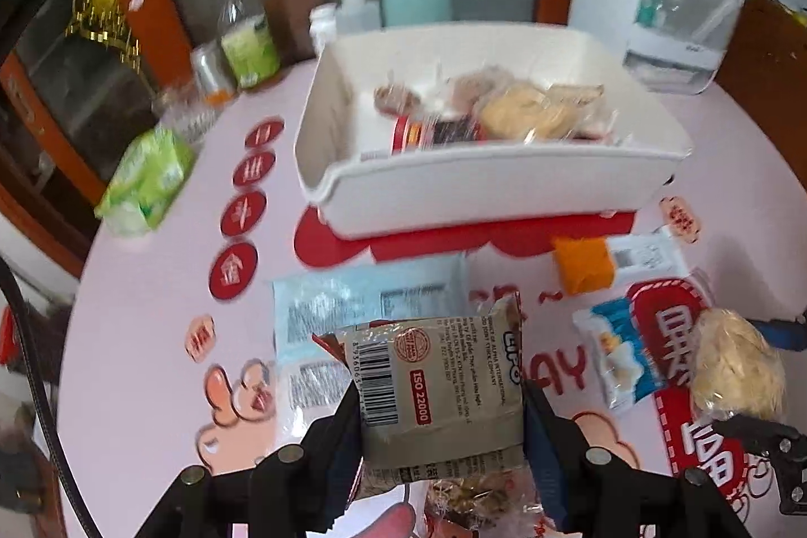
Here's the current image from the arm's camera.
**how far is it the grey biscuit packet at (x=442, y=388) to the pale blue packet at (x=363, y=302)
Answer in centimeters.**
13.6 centimeters

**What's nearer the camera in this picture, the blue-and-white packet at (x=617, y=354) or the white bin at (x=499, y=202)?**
the blue-and-white packet

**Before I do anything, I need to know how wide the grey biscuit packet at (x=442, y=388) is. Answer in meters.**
0.049 meters

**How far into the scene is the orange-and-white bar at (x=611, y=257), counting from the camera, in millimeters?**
242 millimeters

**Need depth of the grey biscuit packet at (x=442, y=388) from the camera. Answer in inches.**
4.0 inches

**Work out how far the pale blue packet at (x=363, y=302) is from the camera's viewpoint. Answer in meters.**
0.225 meters

